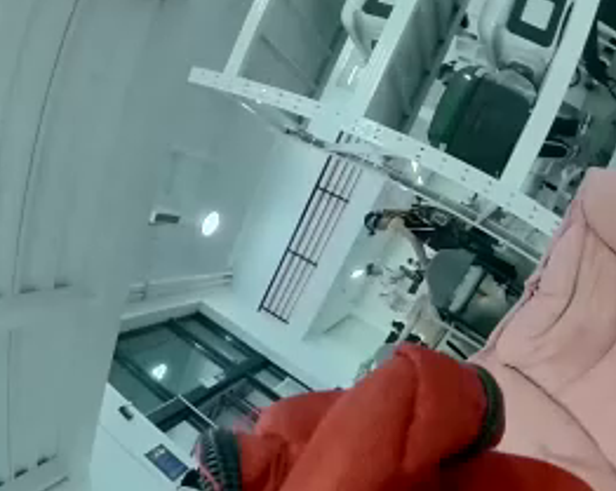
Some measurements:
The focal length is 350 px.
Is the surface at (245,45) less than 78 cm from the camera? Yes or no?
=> no
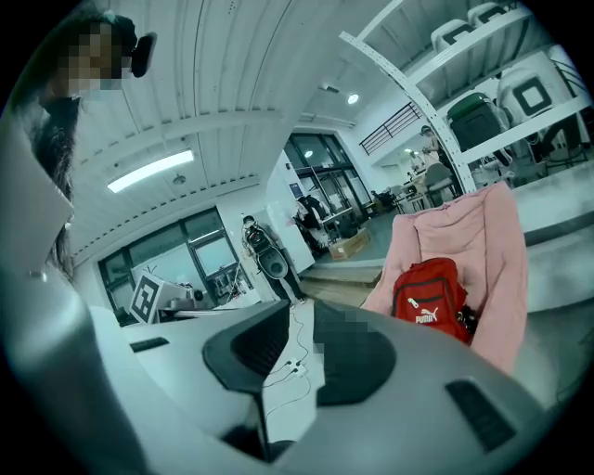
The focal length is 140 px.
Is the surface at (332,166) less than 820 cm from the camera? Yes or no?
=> yes
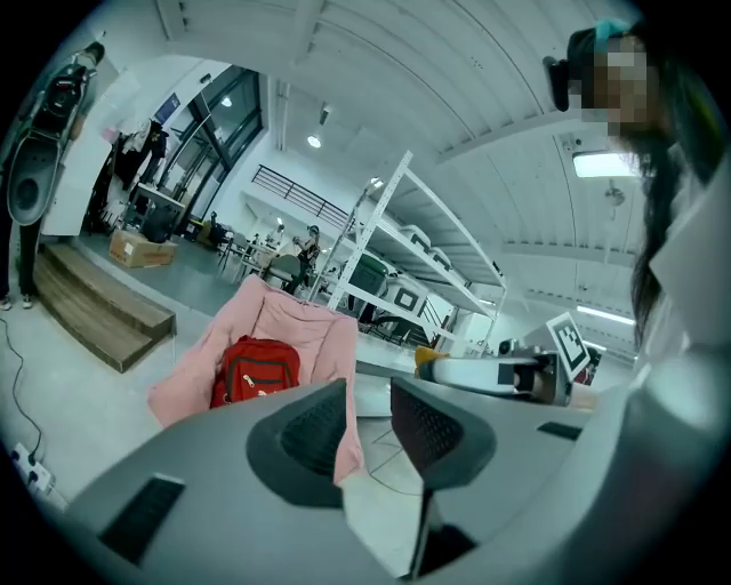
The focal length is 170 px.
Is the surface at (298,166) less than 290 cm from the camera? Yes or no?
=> no
